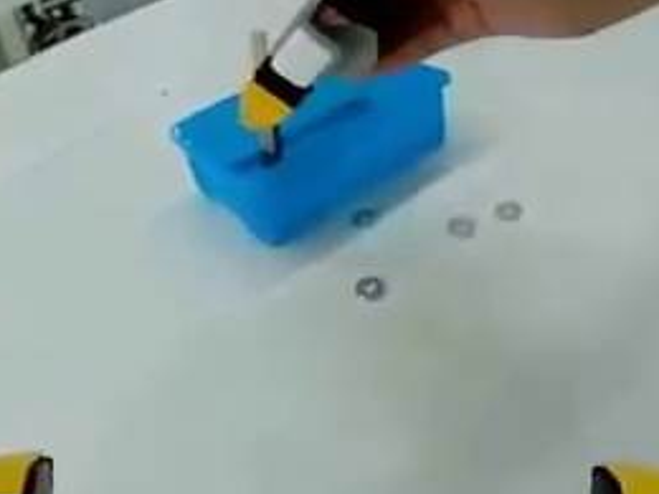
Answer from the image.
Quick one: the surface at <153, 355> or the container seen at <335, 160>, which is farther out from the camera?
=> container seen at <335, 160>
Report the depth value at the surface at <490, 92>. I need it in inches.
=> 16.7
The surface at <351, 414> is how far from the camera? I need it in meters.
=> 0.230
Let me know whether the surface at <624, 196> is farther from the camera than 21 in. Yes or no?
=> No
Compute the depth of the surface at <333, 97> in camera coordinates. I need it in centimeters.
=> 42.7
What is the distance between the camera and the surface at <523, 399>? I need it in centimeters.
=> 21.7
